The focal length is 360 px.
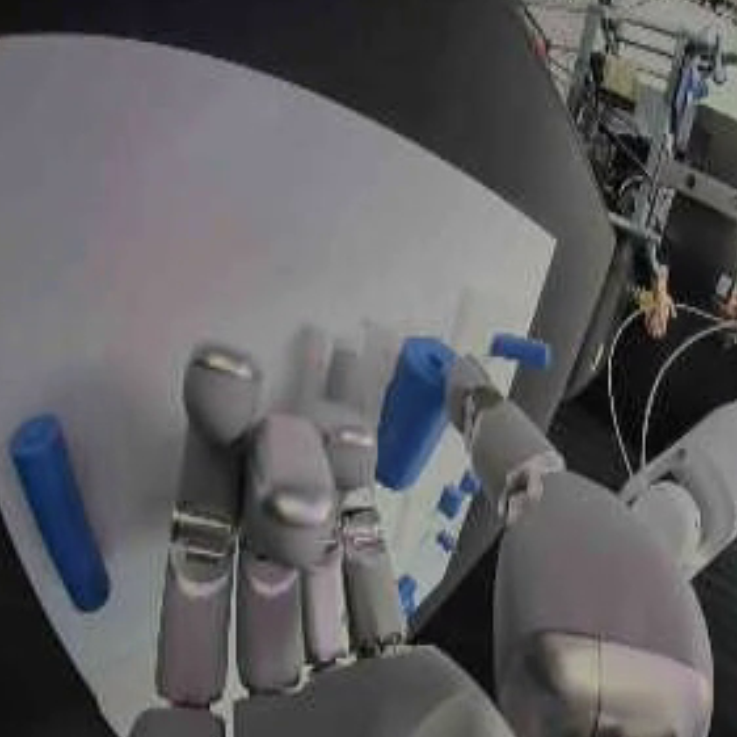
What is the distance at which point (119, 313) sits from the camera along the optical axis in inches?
3.37

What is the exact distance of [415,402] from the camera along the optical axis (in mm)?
160

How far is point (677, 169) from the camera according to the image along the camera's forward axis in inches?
34.18

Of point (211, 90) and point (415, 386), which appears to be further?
point (415, 386)

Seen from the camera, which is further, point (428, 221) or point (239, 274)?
point (428, 221)

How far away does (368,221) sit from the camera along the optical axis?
0.456 feet

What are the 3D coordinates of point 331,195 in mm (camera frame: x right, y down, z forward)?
(-14, -50, 123)

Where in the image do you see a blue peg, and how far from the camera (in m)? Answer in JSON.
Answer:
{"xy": [418, 410], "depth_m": 0.161}

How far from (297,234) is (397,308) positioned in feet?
0.21

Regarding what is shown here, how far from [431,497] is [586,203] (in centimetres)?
31.3

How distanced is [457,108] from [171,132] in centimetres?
12.6

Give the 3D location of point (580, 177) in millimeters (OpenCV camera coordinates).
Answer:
(207, -164, 303)

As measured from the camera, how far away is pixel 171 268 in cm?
9.3

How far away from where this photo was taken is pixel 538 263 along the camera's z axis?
0.29m

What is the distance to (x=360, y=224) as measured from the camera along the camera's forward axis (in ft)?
0.45

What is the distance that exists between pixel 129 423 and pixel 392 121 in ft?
0.41

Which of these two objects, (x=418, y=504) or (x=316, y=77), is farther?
(x=418, y=504)

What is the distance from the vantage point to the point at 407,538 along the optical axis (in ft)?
0.93
